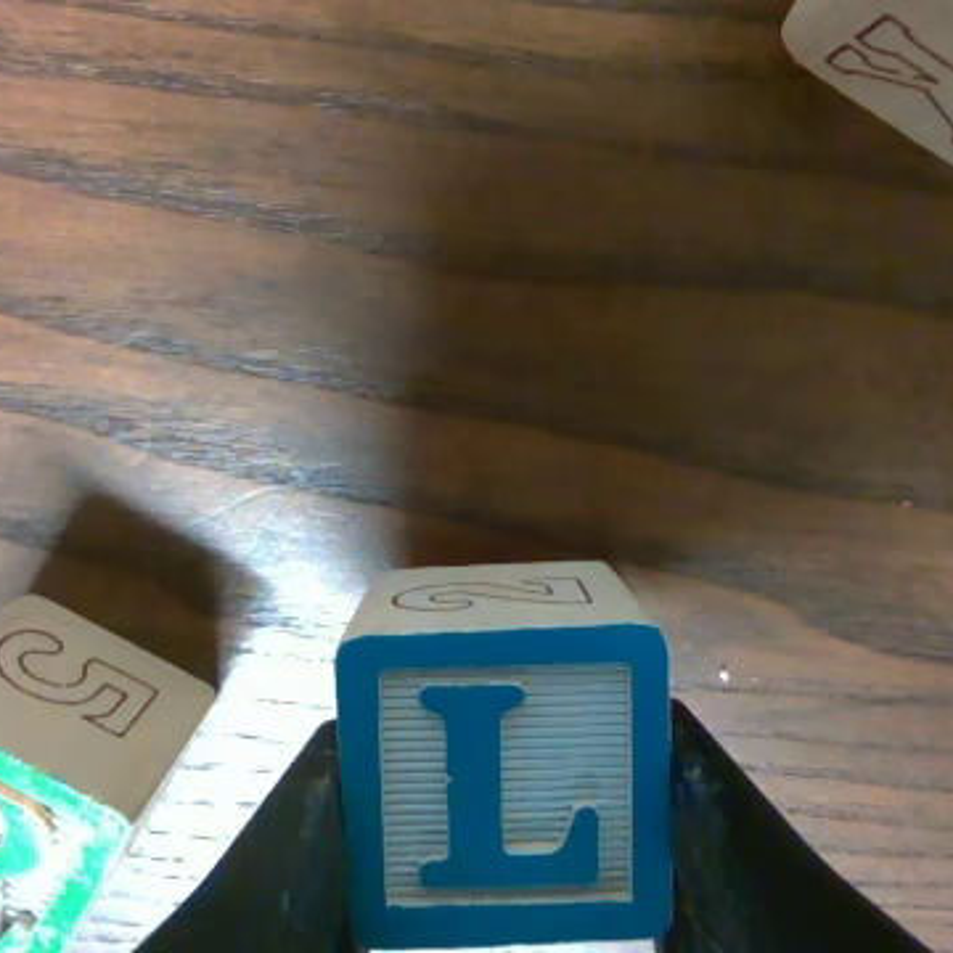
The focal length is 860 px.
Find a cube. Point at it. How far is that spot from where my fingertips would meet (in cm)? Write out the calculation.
Where the fingertips would meet: at (479, 788), depth ~ 9.5 cm
Cube: at (504, 692), depth ~ 8.1 cm
Forward = object depth - fingertip depth = 8.1 - 9.5 = -1.4 cm
Right of the fingertips ~ 0.2 cm
Down from the fingertips ~ -1.4 cm
Distance = sqrt(forward**2 + right**2 + down**2) = sqrt((-1.4)**2 + 0.2**2 + (-1.4)**2) = 2.0 cm
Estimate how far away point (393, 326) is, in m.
0.11
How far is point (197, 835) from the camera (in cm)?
12.5
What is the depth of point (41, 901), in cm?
9.3
